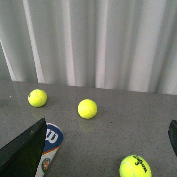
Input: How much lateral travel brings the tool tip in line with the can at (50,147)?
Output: Close to 12 centimeters to the left.
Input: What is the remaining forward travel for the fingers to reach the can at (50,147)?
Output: 17 centimeters in the pointing direction.
